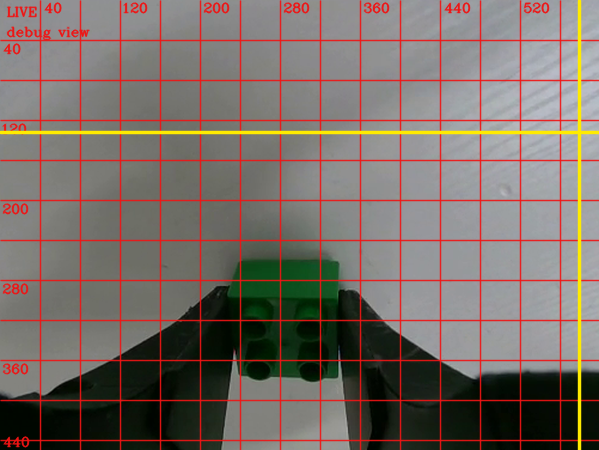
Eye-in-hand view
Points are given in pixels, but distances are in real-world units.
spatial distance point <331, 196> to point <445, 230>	1.5 inches
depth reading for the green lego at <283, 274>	5.5 inches
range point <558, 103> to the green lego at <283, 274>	3.5 inches
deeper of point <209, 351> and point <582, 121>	Point <582, 121>
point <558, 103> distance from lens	4.9 inches
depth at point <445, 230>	5.6 inches
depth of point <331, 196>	5.5 inches
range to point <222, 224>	5.7 inches
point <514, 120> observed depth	5.0 inches
